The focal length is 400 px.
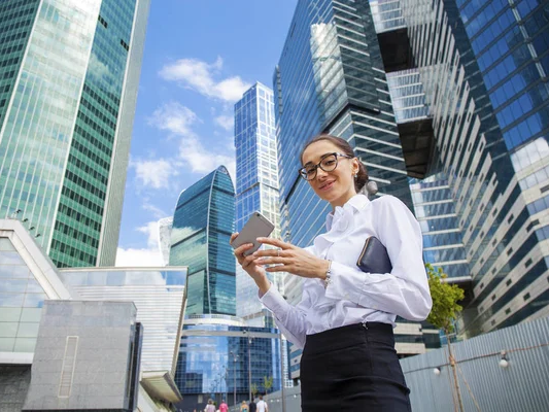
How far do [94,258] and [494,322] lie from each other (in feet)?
227

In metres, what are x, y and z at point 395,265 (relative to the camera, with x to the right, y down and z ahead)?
(0.49, 0.24, 1.65)

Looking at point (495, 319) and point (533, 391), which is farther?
point (495, 319)

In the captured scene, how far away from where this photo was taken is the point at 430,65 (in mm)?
77174

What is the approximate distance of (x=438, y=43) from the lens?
70259mm

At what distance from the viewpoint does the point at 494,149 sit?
5158 cm

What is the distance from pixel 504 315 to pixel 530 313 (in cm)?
858

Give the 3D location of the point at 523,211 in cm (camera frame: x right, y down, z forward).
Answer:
(2868, 66, 4685)

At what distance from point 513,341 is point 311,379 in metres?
14.1

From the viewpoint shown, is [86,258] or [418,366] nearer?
[418,366]

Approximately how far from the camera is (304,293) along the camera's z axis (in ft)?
6.93

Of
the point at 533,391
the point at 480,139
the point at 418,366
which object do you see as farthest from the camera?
the point at 480,139

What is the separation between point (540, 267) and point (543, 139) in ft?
45.9

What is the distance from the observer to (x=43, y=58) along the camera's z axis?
7349 centimetres

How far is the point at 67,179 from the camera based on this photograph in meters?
71.1

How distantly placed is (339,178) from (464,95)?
65.9m

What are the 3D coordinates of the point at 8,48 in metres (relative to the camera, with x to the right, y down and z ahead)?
(-49.43, -29.21, 72.81)

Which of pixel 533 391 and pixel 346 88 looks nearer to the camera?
pixel 533 391

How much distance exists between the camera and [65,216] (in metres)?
69.5

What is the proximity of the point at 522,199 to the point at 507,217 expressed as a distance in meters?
5.74

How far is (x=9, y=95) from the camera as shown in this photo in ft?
223

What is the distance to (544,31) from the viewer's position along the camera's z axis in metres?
46.0

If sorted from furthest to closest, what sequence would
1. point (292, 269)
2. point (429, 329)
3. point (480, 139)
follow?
point (429, 329), point (480, 139), point (292, 269)
